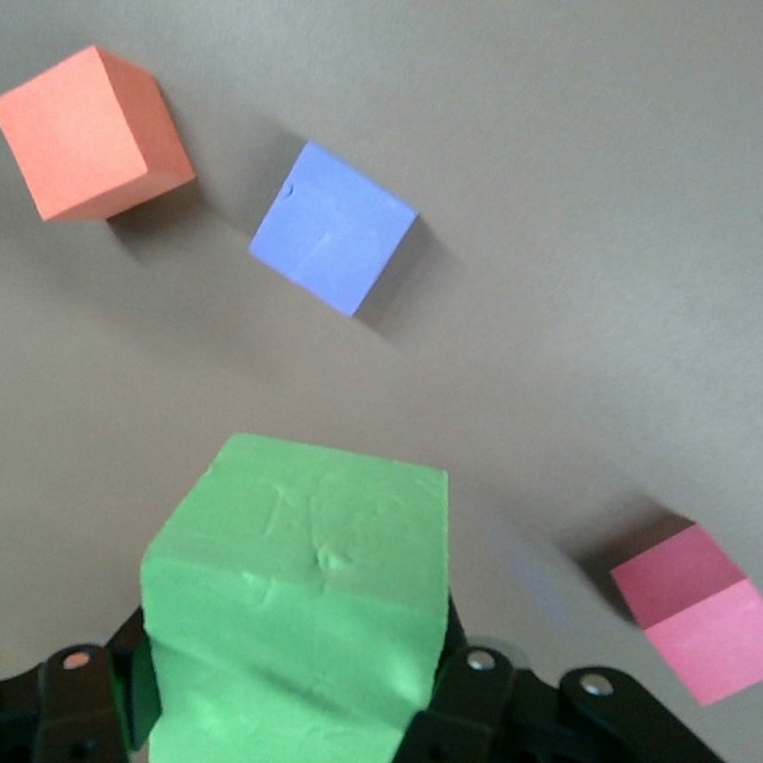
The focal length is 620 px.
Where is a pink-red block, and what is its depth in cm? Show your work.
Position in the image: (703, 612)
Opposite edges: (660, 651), (751, 583)
Size in the image = √((751 − 660)² + (651 − 583)²) = 114 px
Physical size ≈ 5.9 cm
Distance from the camera = focal length × physical size ÷ size in the image = 620 × 5.9 ÷ 114 = 32.1 cm
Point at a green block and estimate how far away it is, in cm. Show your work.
Position in the image: (296, 588)
Opposite edges: (143, 598), (447, 598)
Size in the image = 447 − 143 = 304 px
Physical size ≈ 5.9 cm
Distance from the camera = focal length × physical size ÷ size in the image = 620 × 5.9 ÷ 304 = 12.0 cm
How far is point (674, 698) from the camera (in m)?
0.403
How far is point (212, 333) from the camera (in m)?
0.372
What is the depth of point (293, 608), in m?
0.115
